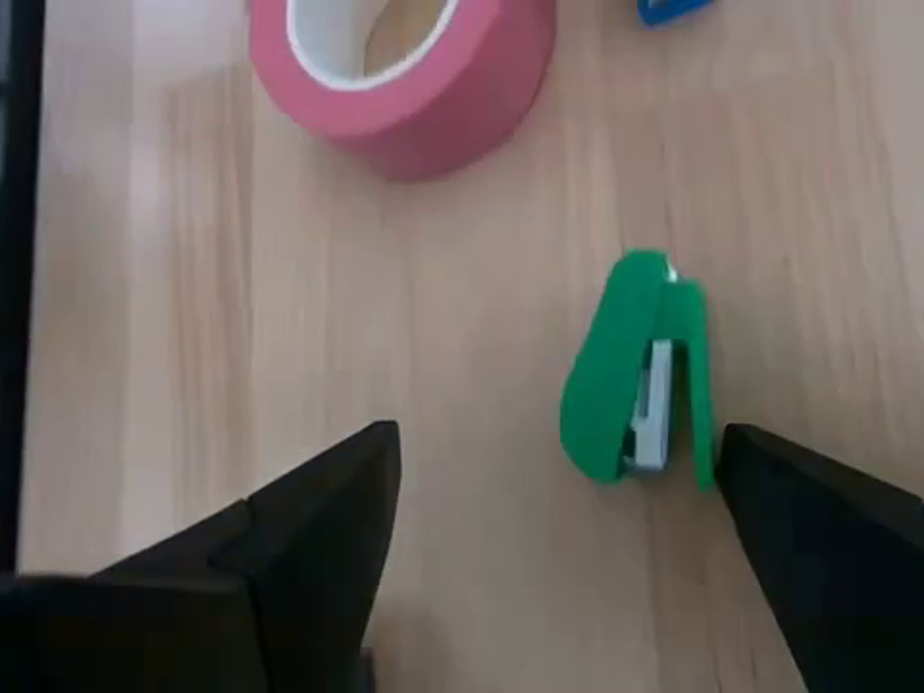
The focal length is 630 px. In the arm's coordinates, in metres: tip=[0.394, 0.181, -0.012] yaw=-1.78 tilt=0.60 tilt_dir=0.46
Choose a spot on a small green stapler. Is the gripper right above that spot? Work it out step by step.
Small green stapler: pixel (640, 376)
Going straight down, the gripper lands at: (572, 448)
Offset right in the picture ≈ 0.014 m
Offset up in the picture ≈ 0.012 m
Picture right, in the arm's axes = (cos(yaw), sin(yaw)) = (cos(-1.78), sin(-1.78)) = (-0.208, -0.978)
Picture up, in the arm's axes = (-sin(yaw), cos(yaw)) = (0.978, -0.208)
Move = offset right × picture right + offset up × picture up = 0.014 × (-0.208, -0.978) + 0.012 × (0.978, -0.208) = (0.009, -0.016) m
Goal = tip + move = (0.394, 0.181) + (0.009, -0.016) = (0.403, 0.165) m
Distance to move = √(0.009² + (-0.016)²) = 0.018 m
Lined up (within 0.02 m)? 0.018 < 0.02, so yes
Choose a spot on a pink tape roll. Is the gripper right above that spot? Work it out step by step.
Pink tape roll: pixel (403, 70)
Going straight down, the gripper lands at: (572, 448)
Offset right in the picture ≈ -0.023 m
Offset up in the picture ≈ 0.064 m
Picture right, in the arm's axes = (cos(yaw), sin(yaw)) = (cos(-1.78), sin(-1.78)) = (-0.208, -0.978)
Picture up, in the arm's axes = (-sin(yaw), cos(yaw)) = (0.978, -0.208)
Move = offset right × picture right + offset up × picture up = -0.023 × (-0.208, -0.978) + 0.064 × (0.978, -0.208) = (0.067, 0.009) m
Goal = tip + move = (0.394, 0.181) + (0.067, 0.009) = (0.461, 0.190) m
Distance to move = √(0.067² + 0.009²) = 0.068 m
Lined up (within 0.02 m)? 0.068 ≥ 0.02, so no
